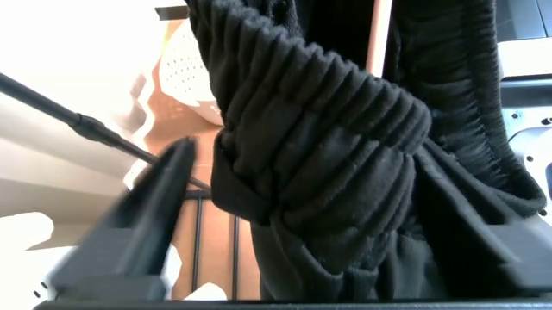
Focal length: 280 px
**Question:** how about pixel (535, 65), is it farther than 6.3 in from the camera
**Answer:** Yes

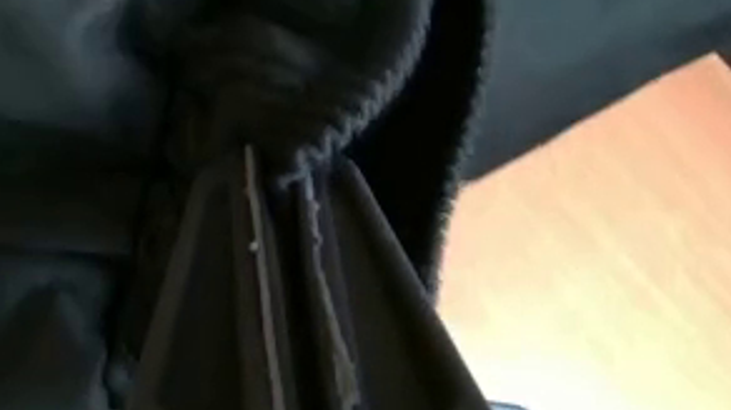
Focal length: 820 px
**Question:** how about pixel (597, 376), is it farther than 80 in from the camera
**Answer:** No

